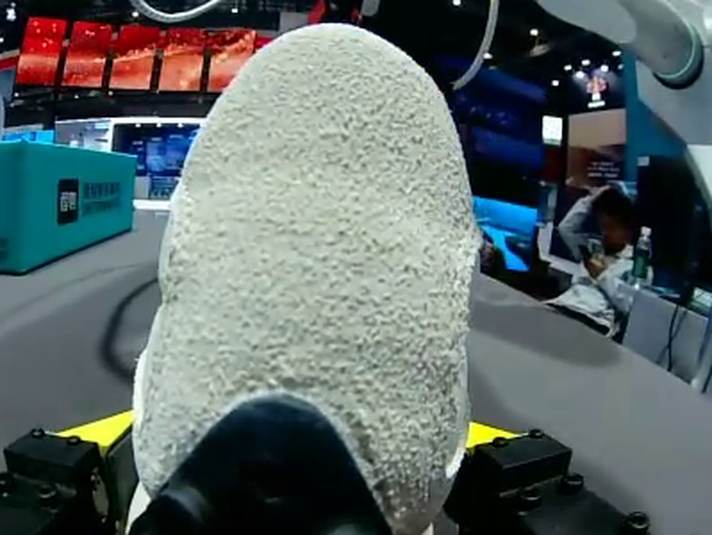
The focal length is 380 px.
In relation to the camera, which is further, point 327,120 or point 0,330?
point 0,330

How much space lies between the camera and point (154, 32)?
4.178 metres

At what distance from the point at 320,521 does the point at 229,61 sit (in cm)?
586.0

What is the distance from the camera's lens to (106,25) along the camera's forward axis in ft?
12.573

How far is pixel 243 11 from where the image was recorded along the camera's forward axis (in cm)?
451.1

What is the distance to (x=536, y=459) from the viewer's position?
0.213 feet

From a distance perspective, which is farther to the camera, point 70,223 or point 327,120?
point 70,223

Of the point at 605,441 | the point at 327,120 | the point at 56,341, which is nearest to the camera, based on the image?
the point at 327,120

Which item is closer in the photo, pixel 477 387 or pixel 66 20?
pixel 477 387

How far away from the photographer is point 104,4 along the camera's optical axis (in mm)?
3668

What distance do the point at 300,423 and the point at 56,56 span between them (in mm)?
6541

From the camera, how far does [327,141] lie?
0.048 metres

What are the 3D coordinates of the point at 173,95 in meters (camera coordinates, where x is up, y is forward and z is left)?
(2.529, 4.574, 2.526)

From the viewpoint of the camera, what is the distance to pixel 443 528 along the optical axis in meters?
0.102

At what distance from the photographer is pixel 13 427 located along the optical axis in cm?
9.7

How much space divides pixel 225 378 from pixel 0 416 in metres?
0.154

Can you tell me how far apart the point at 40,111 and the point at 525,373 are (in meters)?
6.420

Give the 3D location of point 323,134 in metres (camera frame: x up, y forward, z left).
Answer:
(0.018, 0.048, 0.004)

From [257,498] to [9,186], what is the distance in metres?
0.405

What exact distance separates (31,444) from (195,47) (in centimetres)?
592.7

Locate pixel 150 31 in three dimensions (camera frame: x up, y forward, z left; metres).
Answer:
(3.557, 4.145, 2.852)

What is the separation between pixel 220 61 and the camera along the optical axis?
183.82 inches

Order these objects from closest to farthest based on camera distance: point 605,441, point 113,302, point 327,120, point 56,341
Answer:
point 327,120 → point 605,441 → point 56,341 → point 113,302
